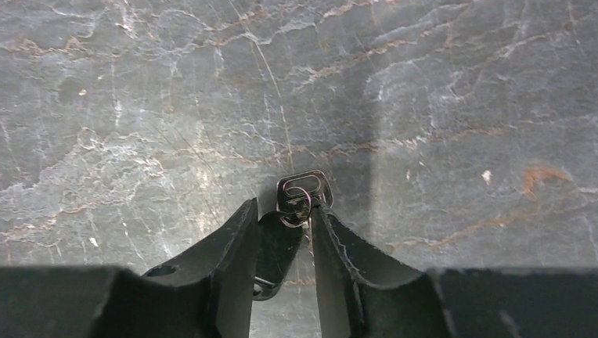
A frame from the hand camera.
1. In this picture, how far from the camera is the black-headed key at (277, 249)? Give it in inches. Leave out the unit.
6.3
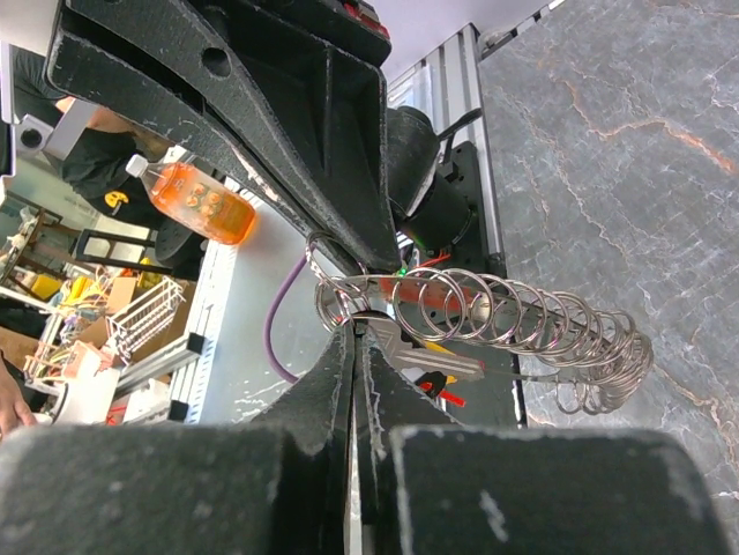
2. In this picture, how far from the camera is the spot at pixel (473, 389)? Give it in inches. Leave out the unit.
15.3
